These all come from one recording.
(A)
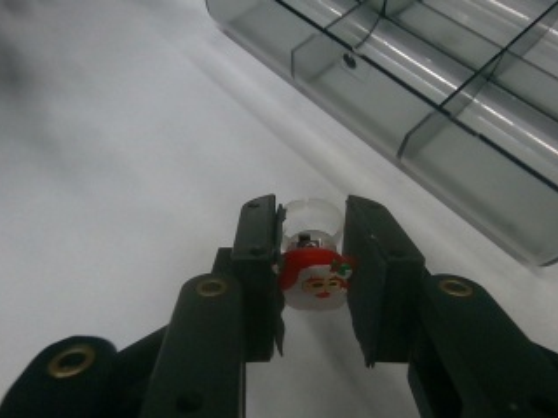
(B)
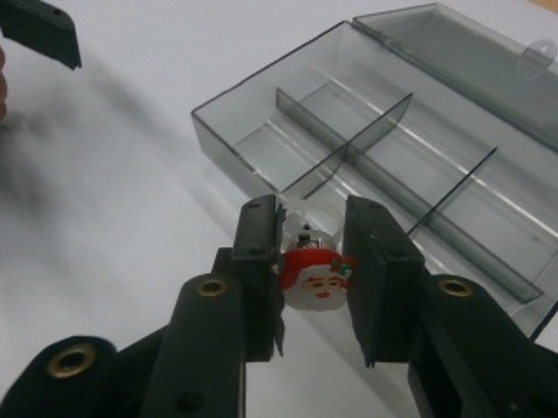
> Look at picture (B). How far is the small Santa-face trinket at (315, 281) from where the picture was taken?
0.080 m
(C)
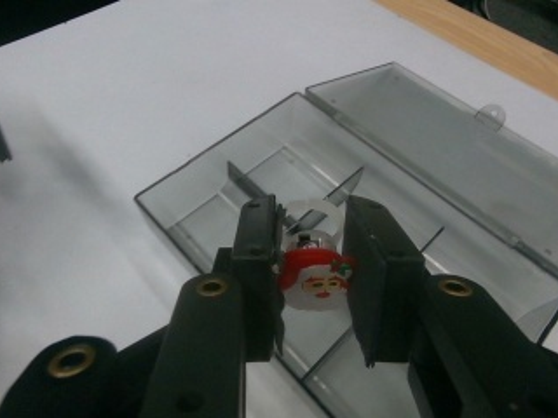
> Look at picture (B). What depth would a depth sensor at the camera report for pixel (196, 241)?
0.210 m
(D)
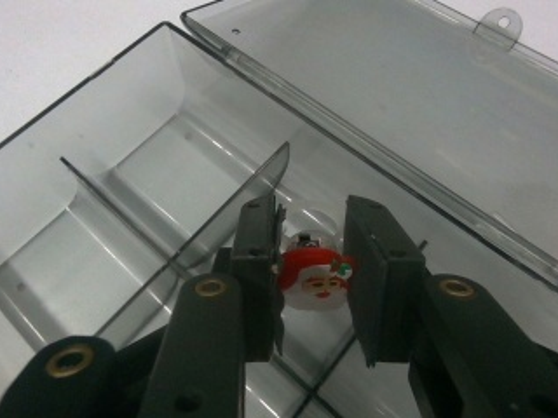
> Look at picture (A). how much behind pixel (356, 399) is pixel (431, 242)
0.023 m
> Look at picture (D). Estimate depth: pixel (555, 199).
0.156 m
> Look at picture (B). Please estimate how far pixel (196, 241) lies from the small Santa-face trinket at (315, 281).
0.141 m
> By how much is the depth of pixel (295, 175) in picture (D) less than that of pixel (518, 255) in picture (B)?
0.049 m
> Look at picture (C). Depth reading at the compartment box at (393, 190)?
0.230 m
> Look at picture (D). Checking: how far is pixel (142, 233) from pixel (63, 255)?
0.032 m
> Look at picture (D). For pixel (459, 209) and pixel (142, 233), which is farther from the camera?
pixel (142, 233)
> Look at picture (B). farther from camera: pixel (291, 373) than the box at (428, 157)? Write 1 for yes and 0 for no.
0
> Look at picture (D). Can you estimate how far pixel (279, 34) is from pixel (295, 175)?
0.086 m
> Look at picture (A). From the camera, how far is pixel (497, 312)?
0.062 m
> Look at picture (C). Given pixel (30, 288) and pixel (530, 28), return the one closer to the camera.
pixel (30, 288)
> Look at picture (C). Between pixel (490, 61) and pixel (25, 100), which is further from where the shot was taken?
pixel (490, 61)
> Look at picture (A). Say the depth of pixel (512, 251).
0.138 m
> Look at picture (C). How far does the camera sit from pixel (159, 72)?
0.312 m
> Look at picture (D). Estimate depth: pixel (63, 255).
0.147 m
